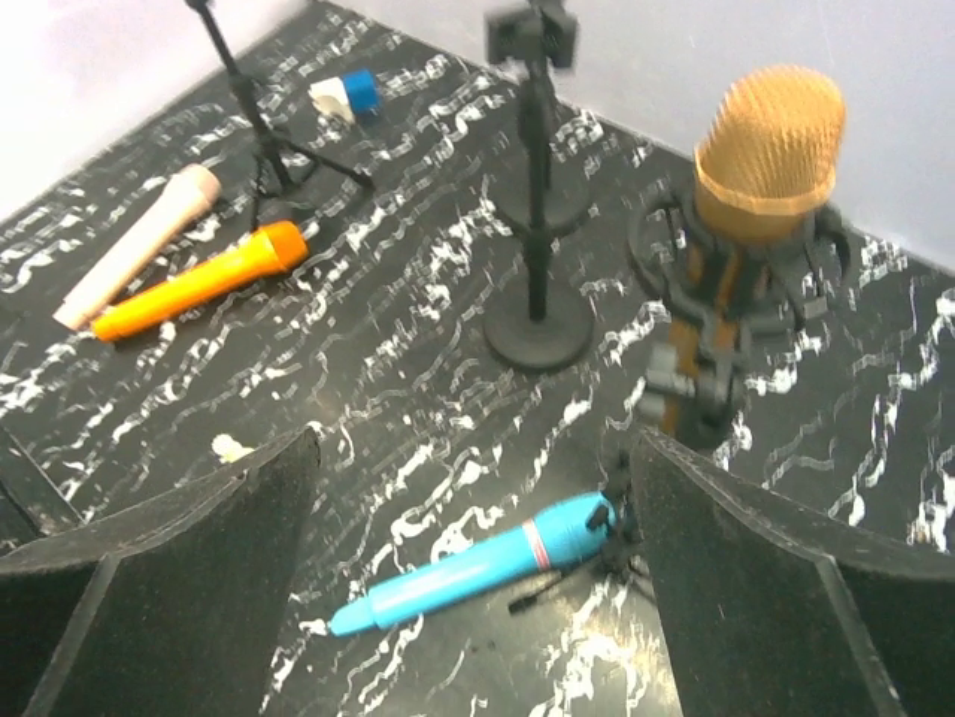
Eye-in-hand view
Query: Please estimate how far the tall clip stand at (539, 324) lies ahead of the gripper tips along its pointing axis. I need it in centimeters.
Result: 31.4 cm
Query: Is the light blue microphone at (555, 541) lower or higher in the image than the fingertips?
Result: Lower
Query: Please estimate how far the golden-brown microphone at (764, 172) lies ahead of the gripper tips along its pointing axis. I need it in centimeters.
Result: 9.8 cm
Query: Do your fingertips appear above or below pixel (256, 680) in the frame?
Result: Above
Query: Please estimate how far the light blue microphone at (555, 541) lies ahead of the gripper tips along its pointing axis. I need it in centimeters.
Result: 10.5 cm
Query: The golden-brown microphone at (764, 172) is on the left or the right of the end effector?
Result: Right
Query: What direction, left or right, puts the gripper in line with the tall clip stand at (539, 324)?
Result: Right
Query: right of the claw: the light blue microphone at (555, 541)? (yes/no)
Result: Yes
